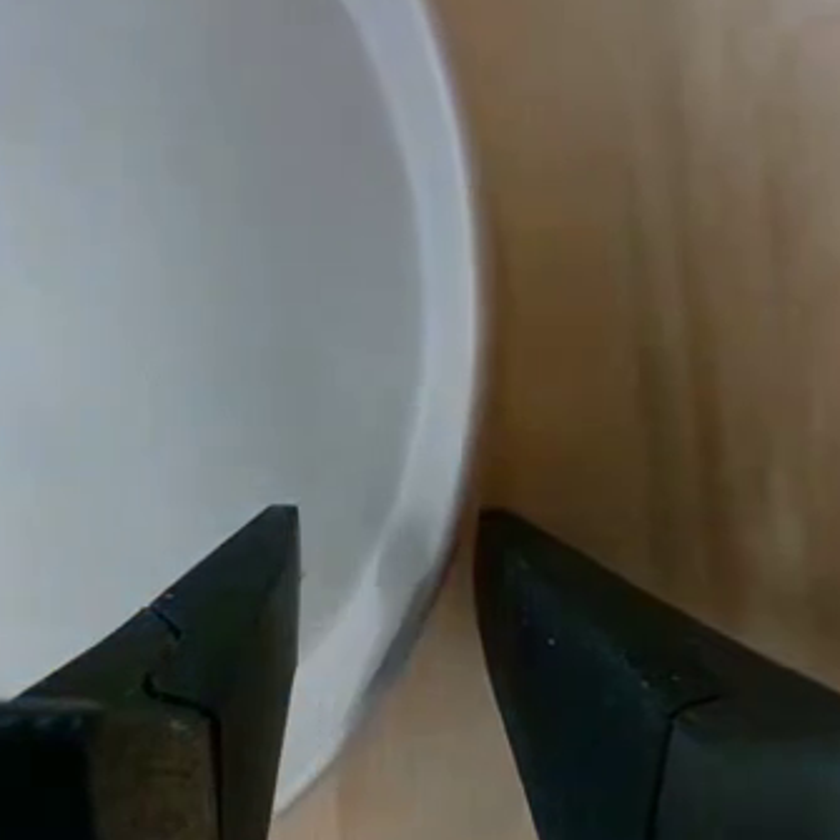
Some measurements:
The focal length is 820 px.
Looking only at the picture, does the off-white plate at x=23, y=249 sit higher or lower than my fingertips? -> higher
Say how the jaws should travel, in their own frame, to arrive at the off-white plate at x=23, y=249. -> left: 6.2 cm / up: 3.3 cm / forward: 4.3 cm
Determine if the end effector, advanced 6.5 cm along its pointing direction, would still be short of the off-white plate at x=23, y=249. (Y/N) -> N
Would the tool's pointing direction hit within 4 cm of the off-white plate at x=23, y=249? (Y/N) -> N
